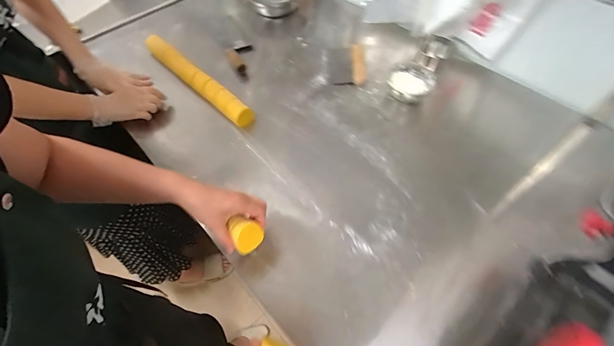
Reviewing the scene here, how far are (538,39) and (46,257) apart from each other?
0.92 m

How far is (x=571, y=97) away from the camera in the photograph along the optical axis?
699mm

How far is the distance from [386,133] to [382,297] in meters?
0.34

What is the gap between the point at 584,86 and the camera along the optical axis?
2.202ft

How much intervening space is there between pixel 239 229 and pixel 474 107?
0.63 meters

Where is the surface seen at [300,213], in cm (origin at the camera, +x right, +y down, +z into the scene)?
(-1.2, 8.1, 59.6)

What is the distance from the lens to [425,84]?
2.382ft

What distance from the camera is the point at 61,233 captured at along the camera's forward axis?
260 mm

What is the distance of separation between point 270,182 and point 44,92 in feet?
1.66

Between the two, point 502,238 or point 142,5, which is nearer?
point 502,238

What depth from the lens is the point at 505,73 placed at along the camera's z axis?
0.77 meters

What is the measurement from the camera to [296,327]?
483 millimetres

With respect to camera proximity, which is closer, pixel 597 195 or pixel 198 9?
pixel 597 195

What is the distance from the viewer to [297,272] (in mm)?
533

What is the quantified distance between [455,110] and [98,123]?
2.796ft

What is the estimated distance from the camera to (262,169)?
0.66 m

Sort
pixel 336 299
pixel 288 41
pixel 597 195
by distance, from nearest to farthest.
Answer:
pixel 336 299 → pixel 597 195 → pixel 288 41

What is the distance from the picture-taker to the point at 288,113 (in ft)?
2.43

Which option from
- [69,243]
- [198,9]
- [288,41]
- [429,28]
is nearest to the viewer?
[69,243]

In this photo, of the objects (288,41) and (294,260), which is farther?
(288,41)

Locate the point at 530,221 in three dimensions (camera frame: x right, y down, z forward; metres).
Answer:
(0.464, 0.100, 0.618)

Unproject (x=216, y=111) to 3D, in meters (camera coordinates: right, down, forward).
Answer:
(-0.229, -0.156, 0.751)

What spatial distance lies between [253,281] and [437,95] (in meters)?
0.63
